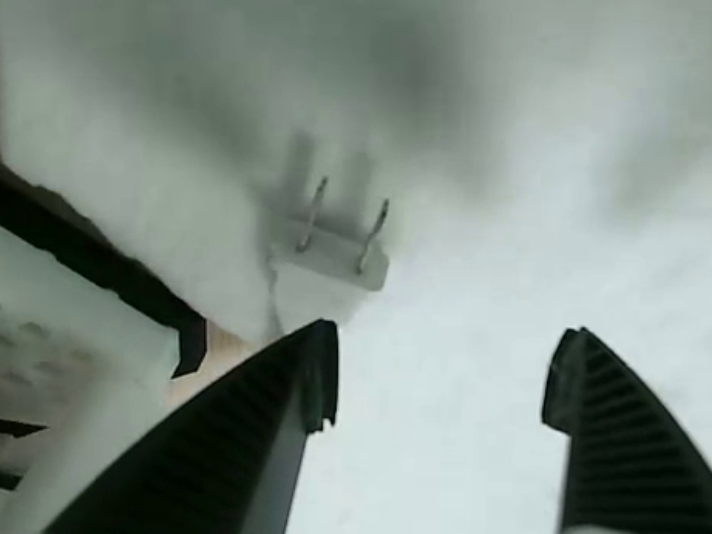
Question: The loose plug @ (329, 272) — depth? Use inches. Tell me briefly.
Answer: The loose plug @ (329, 272) sits 6.0 inches from the camera.

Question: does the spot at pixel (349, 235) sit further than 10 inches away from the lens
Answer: no

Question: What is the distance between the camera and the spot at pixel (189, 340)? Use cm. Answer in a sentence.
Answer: The camera sees the spot at pixel (189, 340) at a depth of 16.6 centimeters.

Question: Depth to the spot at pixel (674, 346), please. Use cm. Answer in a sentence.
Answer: The camera sees the spot at pixel (674, 346) at a depth of 16.5 centimeters.

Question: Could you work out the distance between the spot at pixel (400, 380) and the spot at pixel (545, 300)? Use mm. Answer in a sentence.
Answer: A string stretched from the spot at pixel (400, 380) to the spot at pixel (545, 300) would measure 39 millimeters.

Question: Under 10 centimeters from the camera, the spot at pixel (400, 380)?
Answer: no

